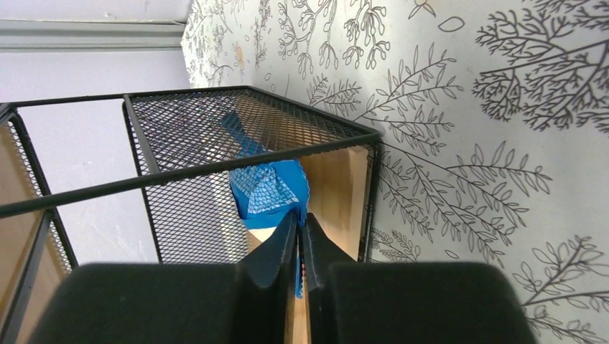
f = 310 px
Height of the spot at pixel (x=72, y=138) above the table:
16.3cm
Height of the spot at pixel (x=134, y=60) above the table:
6.4cm
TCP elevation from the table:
3.4cm
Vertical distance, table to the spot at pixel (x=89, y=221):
16.8cm
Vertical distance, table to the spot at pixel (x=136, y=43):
5.7cm
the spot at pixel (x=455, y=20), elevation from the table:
0.0cm
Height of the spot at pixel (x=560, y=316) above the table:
0.0cm
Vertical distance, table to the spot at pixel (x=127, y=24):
6.5cm
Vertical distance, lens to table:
10.0cm
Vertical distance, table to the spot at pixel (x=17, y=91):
20.7cm
